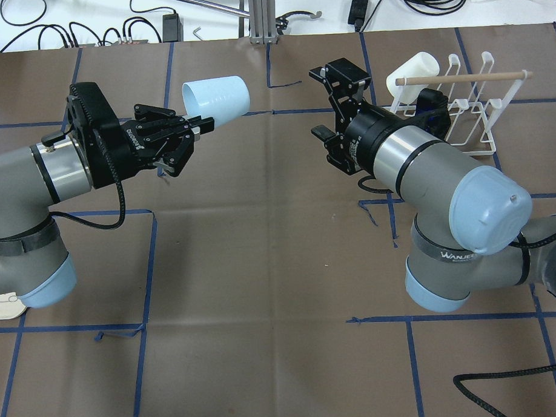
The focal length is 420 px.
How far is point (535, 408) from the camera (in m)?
0.710
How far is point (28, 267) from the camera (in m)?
0.510
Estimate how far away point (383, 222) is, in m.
0.862
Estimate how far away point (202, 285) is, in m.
0.825
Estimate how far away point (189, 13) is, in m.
1.239
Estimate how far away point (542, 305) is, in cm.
77.0
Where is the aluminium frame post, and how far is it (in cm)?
(262, 8), 97.0 cm
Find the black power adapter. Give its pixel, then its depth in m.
(172, 28), 1.203 m
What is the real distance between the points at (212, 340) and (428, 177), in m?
0.513
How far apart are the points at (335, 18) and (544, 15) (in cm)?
56.5
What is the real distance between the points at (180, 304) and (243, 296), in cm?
12.1
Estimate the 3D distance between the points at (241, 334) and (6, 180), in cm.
47.4
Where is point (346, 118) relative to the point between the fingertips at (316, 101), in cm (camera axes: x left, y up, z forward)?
-2.8, -4.3, -7.9
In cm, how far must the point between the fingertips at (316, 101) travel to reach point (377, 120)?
15.0
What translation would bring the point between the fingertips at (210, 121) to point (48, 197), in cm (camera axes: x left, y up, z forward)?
17.8, -11.3, -11.0
